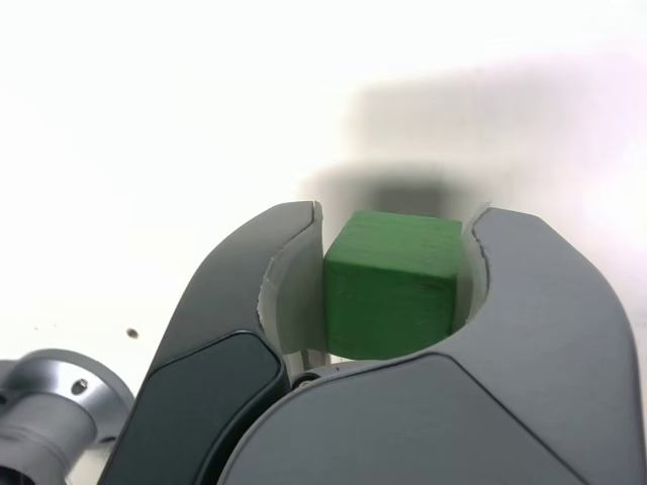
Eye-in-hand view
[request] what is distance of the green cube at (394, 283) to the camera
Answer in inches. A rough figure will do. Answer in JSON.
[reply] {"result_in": 4}
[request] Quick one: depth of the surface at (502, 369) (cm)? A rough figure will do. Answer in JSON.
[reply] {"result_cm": 6}
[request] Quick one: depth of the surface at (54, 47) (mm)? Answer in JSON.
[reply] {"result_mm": 208}
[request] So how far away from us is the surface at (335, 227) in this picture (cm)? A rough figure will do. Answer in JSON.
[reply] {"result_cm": 24}
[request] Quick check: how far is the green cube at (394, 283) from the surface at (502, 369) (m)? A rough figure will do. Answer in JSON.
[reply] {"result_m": 0.05}
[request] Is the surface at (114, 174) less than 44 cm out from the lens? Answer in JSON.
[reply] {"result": true}
